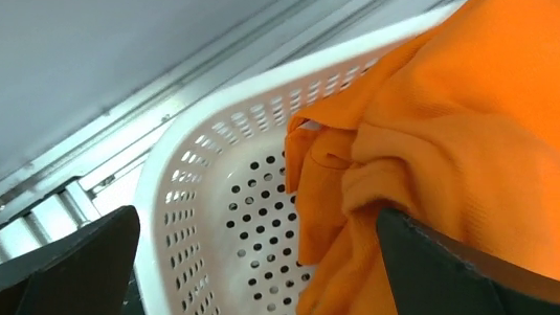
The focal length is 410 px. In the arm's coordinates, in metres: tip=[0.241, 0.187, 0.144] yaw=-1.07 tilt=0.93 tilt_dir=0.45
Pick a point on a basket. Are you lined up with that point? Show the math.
Basket: pixel (203, 255)
Spot straight below the gripper: (250, 203)
Gap right in the picture ≈ -0.031 m
Gap up in the picture ≈ -0.036 m
Picture right, in the arm's axes = (cos(yaw), sin(yaw)) = (cos(-1.07), sin(-1.07)) = (0.480, -0.877)
Picture up, in the arm's axes = (-sin(yaw), cos(yaw)) = (0.877, 0.480)
Move = gap right × picture right + gap up × picture up = -0.031 × (0.480, -0.877) + (-0.036) × (0.877, 0.480) = (-0.046, 0.010) m
New position = tip + move = (0.241, 0.187) + (-0.046, 0.010) = (0.195, 0.197) m
Length of the move = √((-0.046)² + 0.010²) = 0.047 m
Lined up (within 0.02 m)? 0.047 ≥ 0.02, so no
